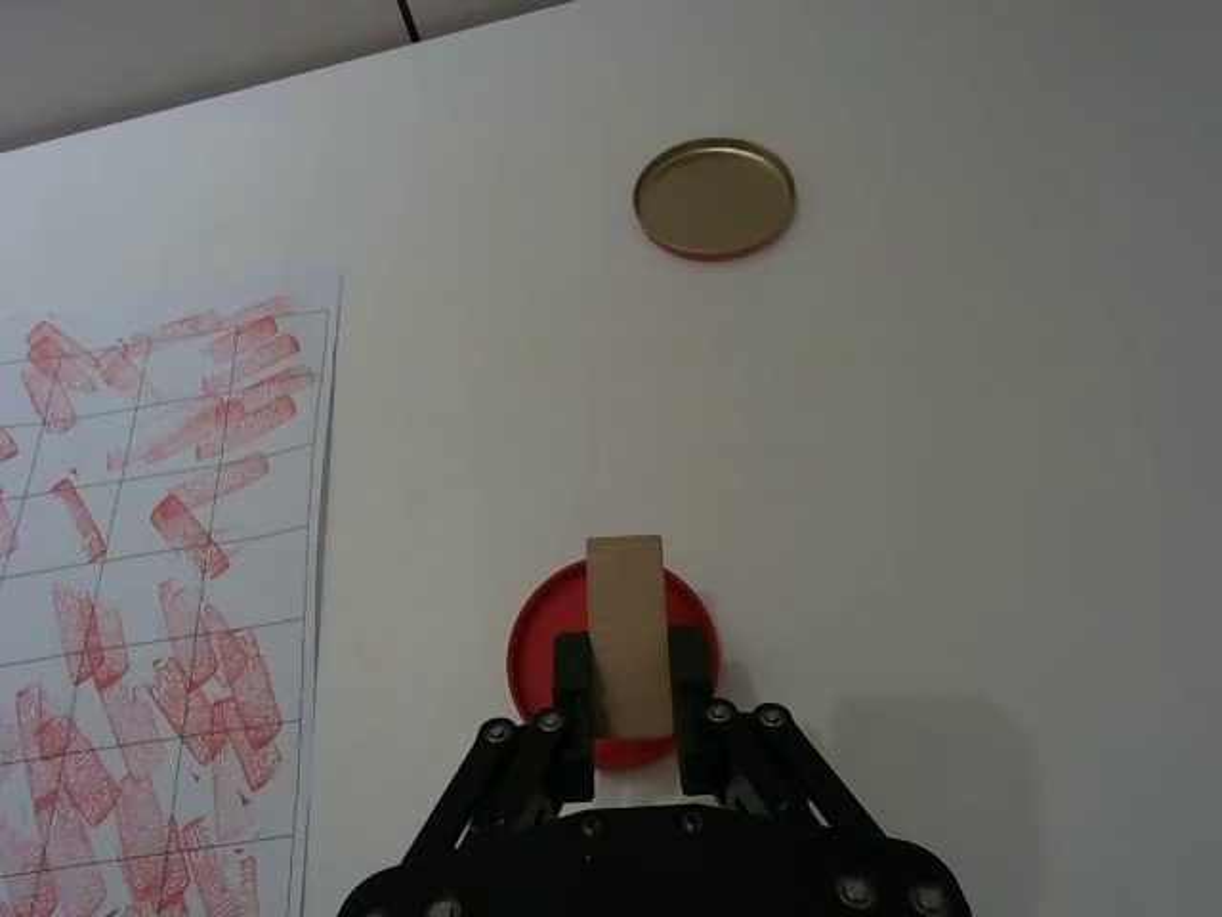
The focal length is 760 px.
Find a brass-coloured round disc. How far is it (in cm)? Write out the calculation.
Pixel: (715, 199)
Edge pixels: (634, 198), (795, 198)
Apparent size = 795 - 634 = 161 px
Real size ≈ 6.6 cm
Distance = focal length * real size / apparent size = 760 * 6.6 / 161 = 31.2 cm
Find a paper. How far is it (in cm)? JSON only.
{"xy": [163, 425], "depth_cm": 29.4}
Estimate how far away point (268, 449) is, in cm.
28.3
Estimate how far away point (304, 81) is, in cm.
38.4
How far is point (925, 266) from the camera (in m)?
0.286
